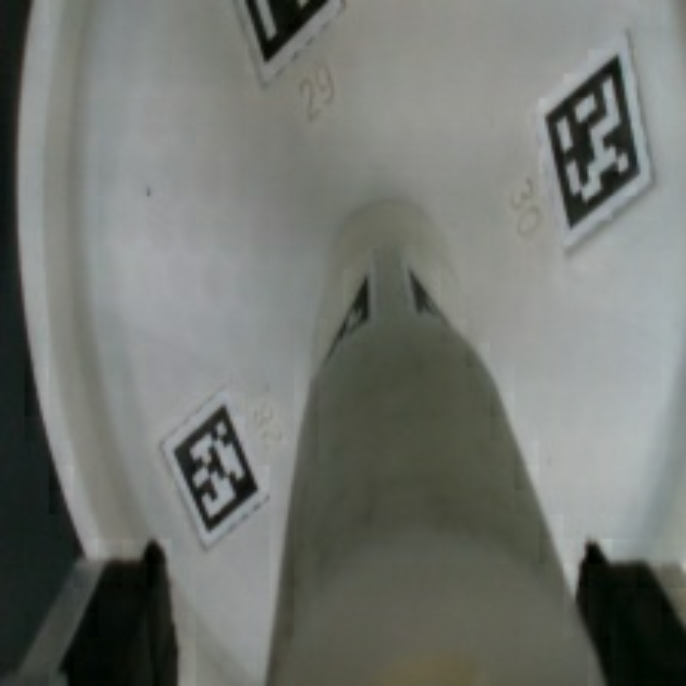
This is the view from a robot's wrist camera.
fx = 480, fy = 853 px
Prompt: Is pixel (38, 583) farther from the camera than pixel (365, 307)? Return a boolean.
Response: true

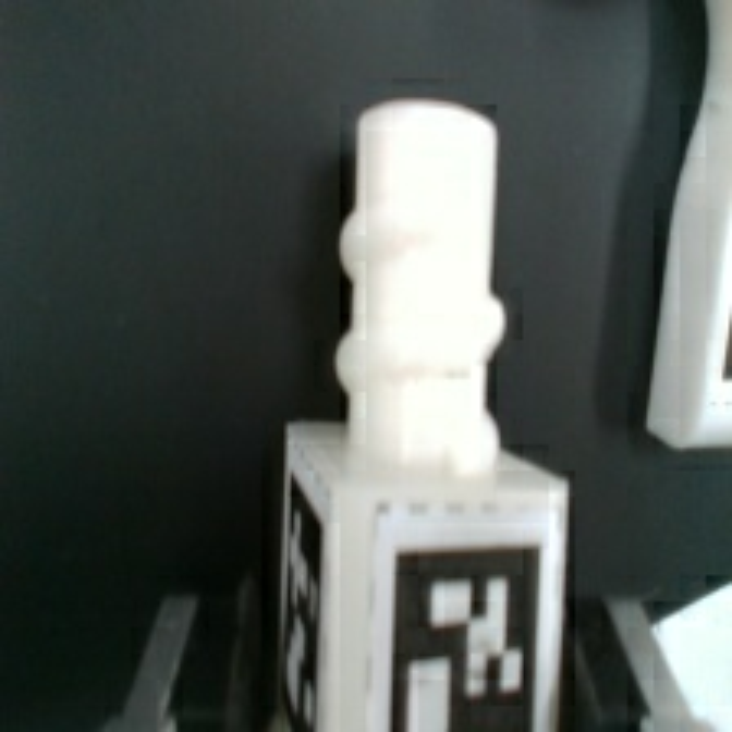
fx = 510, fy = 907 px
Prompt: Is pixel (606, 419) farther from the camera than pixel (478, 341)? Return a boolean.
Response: true

